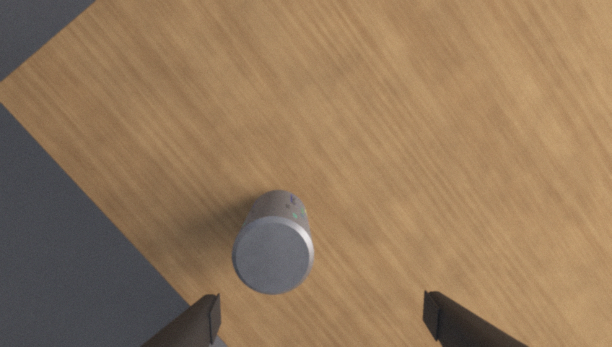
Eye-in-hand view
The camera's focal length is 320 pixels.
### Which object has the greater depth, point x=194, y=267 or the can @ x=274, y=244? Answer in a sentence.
It would be point x=194, y=267.

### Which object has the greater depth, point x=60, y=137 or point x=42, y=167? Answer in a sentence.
It would be point x=42, y=167.

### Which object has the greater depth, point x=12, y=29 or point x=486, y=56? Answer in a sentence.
It would be point x=12, y=29.

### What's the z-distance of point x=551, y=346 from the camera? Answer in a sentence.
Its depth is about 410 mm.

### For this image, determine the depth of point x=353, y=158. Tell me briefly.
About 365 mm.

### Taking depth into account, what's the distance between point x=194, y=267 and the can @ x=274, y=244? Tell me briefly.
Somewhere around 174 mm.

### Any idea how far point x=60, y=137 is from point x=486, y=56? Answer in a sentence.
It comes to 483 mm.

